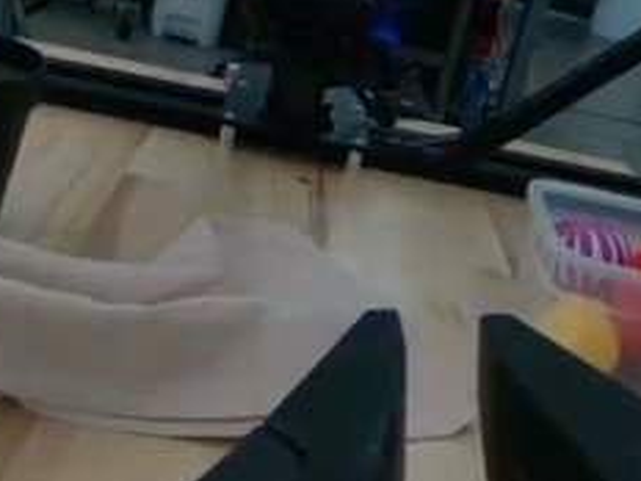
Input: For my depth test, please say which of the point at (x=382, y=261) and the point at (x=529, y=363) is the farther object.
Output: the point at (x=382, y=261)
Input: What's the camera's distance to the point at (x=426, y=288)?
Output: 56.6 centimetres
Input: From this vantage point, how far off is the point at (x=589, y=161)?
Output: 87.4 centimetres
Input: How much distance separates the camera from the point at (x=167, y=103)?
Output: 75.8 centimetres
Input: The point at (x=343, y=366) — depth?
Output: 9.0 centimetres
